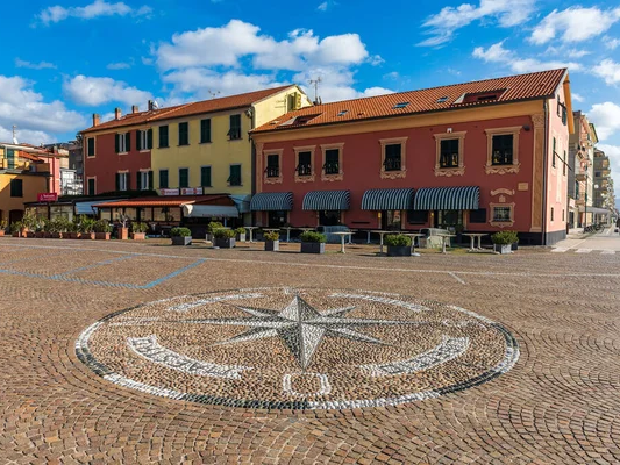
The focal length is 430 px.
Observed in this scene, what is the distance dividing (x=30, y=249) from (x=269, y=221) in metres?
14.6

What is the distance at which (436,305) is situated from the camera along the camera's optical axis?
8210 mm

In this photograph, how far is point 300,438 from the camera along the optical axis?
3.38 m

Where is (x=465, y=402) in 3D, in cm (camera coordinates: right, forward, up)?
(146, 401, -159)

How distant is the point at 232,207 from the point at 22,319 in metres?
23.1

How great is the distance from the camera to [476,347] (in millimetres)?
5634

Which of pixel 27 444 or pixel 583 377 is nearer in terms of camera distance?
pixel 27 444

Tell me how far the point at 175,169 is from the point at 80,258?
63.5ft

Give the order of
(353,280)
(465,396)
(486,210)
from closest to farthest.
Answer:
(465,396)
(353,280)
(486,210)

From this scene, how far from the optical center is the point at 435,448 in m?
3.25

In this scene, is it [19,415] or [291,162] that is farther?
[291,162]

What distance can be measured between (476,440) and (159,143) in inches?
1382

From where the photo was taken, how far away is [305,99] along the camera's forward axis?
3691cm

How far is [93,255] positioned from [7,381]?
44.7 feet

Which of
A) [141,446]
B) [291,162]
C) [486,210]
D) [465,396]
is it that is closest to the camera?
[141,446]

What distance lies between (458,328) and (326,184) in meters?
22.0

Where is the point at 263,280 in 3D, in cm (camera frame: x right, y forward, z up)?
(-119, 1103, -124)

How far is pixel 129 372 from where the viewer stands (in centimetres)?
474

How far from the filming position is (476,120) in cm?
2350

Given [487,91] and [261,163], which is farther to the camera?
[261,163]

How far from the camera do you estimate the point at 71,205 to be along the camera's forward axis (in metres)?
37.2

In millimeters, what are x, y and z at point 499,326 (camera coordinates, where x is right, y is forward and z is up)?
(2953, 6672, -1457)

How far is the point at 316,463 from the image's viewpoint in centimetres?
306
